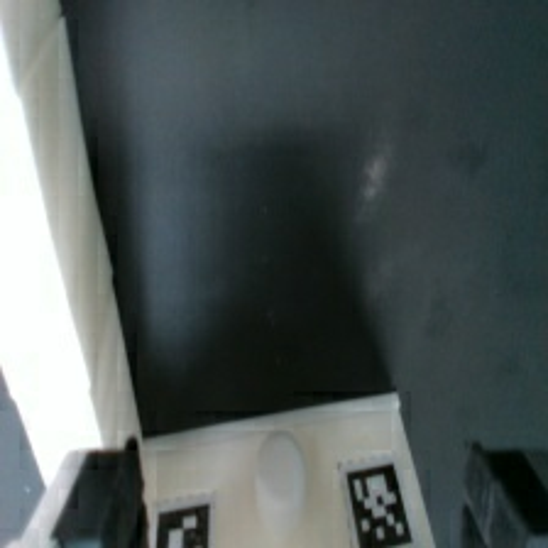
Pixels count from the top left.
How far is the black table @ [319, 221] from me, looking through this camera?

138 millimeters

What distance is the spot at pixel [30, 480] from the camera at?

165 millimeters

